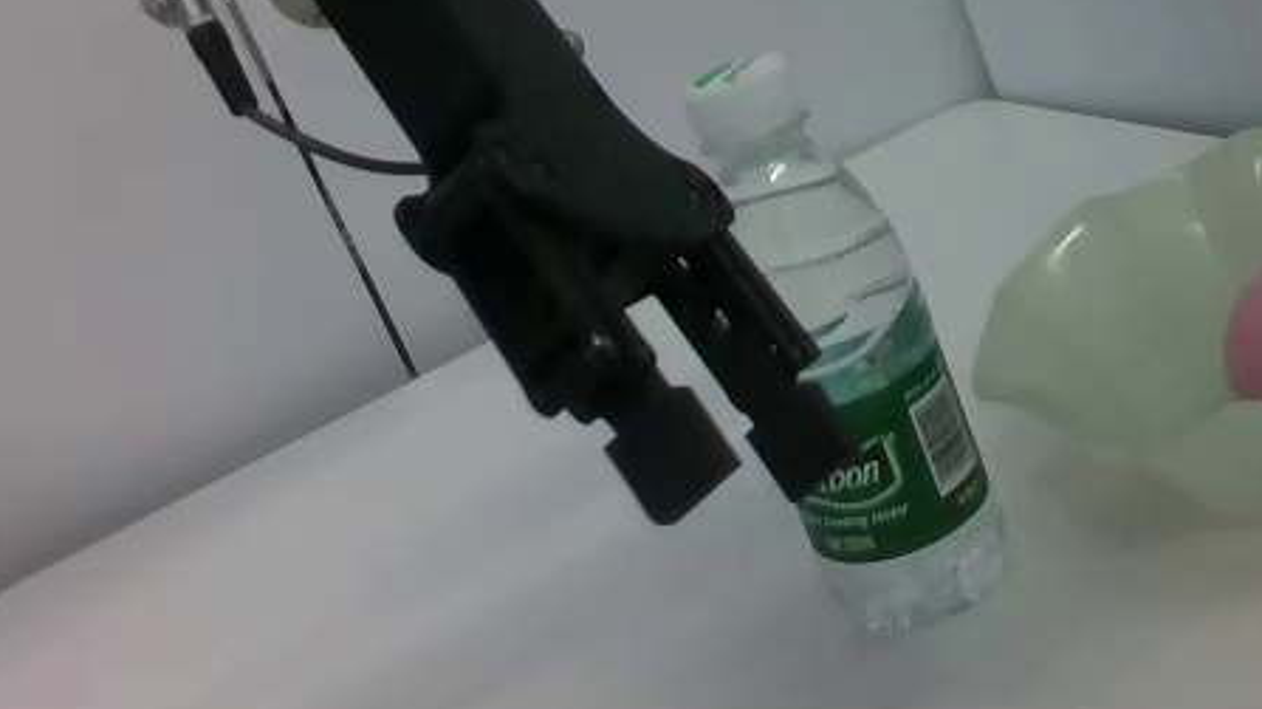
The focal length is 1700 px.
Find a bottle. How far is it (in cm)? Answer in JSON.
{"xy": [907, 532], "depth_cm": 50.3}
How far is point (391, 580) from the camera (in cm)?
67.9
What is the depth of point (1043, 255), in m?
0.609
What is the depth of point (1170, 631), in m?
0.476
